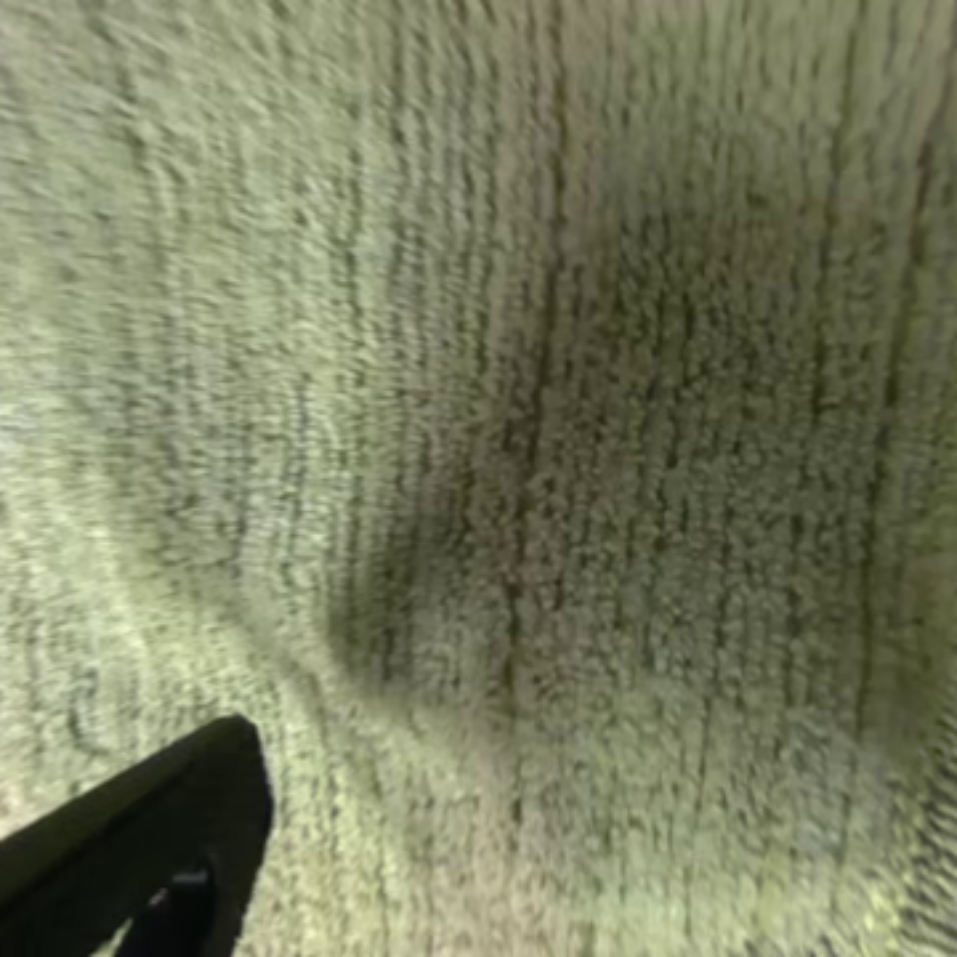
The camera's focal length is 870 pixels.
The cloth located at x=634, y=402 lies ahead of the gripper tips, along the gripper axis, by 2.6 centimeters.
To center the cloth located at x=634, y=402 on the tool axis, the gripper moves 0.3 centimeters to the right and 3.6 centimeters up.
